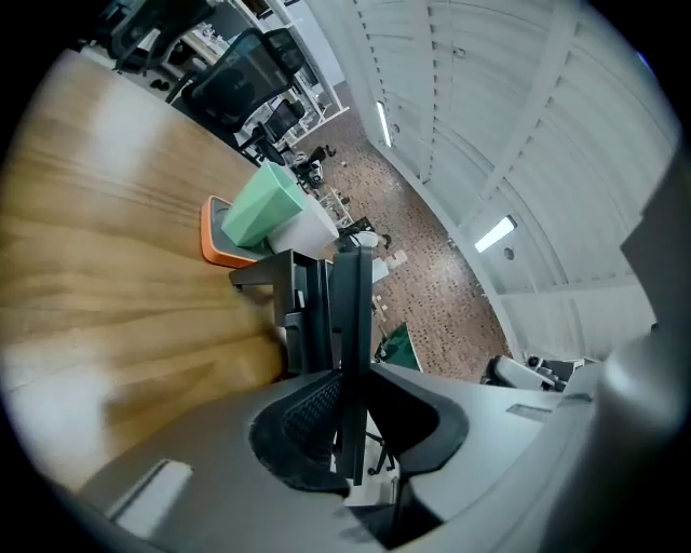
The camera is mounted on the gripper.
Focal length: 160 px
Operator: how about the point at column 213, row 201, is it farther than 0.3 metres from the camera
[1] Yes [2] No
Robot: [2]
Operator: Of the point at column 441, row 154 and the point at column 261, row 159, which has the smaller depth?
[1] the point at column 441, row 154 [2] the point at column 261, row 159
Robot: [2]
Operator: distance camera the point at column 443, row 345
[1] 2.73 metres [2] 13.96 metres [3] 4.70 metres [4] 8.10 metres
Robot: [1]
